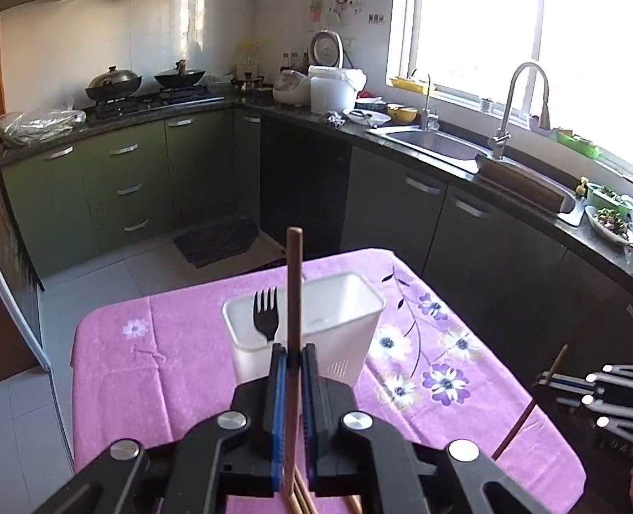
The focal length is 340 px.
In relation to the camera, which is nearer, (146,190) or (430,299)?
(430,299)

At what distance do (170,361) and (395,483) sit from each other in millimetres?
429

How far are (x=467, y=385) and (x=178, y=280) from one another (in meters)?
1.527

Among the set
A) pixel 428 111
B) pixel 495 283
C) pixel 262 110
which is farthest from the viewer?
pixel 262 110

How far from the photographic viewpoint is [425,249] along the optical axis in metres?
1.097

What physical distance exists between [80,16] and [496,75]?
7.328 ft

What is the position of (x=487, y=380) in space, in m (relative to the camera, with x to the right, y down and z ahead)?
(0.254, 0.176, 0.429)

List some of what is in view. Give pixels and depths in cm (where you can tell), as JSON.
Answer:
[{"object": "wooden chopstick", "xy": [294, 284]}, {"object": "black fork", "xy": [265, 315], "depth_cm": 32.2}, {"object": "white utensil holder", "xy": [340, 330], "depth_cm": 29.2}, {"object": "purple flowered tablecloth", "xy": [140, 379], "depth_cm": 38.1}, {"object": "sink", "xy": [434, 138], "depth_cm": 134.2}]

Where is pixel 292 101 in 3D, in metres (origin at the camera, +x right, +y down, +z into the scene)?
(-0.105, -0.750, 1.515)

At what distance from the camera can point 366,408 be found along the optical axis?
0.387 meters

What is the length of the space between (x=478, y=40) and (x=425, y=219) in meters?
1.013

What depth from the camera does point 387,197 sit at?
1152mm

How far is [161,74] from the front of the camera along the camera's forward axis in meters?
1.572

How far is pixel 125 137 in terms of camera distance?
4.604ft

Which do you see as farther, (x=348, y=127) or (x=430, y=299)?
(x=348, y=127)

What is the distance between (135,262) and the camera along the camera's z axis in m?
1.721

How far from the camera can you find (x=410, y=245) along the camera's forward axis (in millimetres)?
1147

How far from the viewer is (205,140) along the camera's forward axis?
1.708 m
